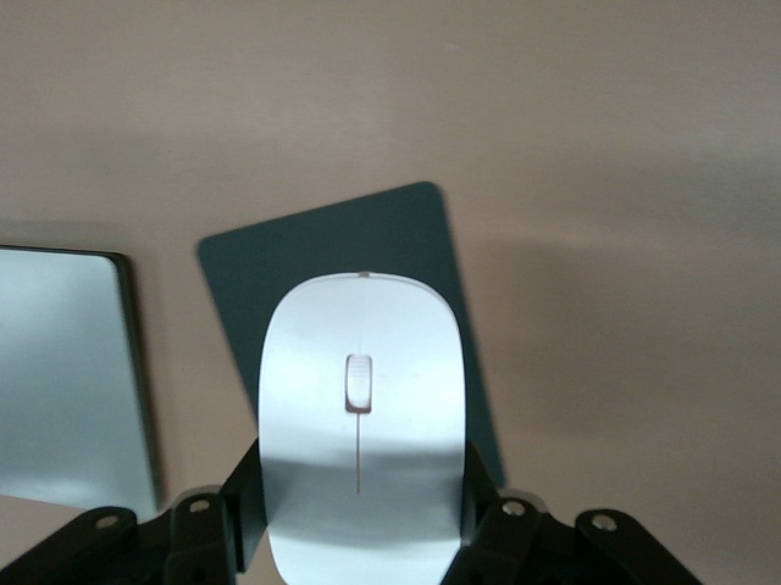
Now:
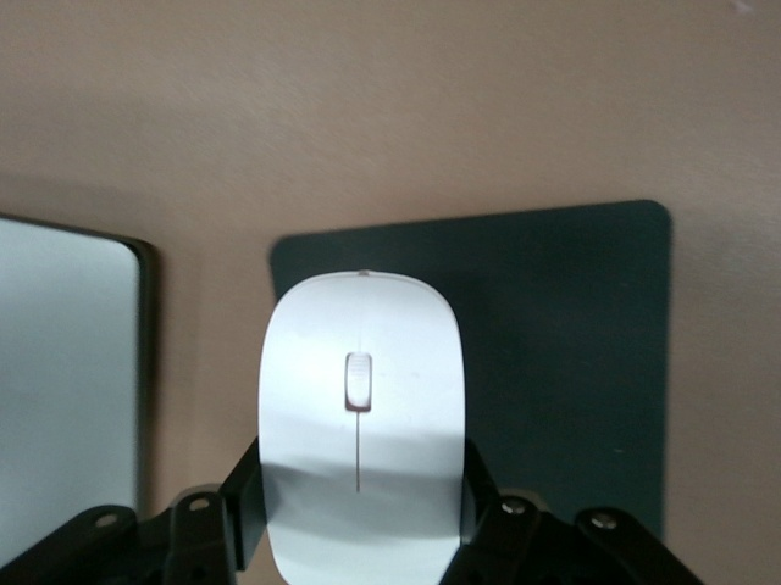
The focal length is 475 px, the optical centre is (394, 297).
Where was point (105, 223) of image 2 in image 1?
[92, 245]
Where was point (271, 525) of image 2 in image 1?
moved
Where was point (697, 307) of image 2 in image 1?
[474, 251]
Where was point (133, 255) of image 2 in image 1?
[111, 263]
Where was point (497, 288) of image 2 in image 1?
[339, 255]
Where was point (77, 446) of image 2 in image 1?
[99, 395]
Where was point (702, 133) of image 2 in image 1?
[448, 131]
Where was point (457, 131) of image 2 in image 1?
[291, 153]
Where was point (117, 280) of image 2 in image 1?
[103, 281]
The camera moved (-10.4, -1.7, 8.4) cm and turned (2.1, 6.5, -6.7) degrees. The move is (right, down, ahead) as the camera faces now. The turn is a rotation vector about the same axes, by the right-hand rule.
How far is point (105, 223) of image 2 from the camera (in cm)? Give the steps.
Match in image 1: (92, 245)
Lens distortion: small
Corrected for the turn = (92, 245) rotated by (-2.1, -6.5, 6.7) degrees = (20, 218)
Shift in x = 20 − 105 = -85 px
Pixels from centre = 20 − 394 = -374 px
Depth = (focal length × move right − pixels from centre × move ahead) ÷ shift = (475 × (-10.4) − (-374) × 8.4) ÷ (-85) = (-4940 − (-3141.6)) ÷ (-85) = -1798.4 ÷ (-85) = 21.2 cm
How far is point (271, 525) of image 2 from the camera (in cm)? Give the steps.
Match in image 1: it moved, so can't triangulate
Depth by eye ≈ 13.3 cm
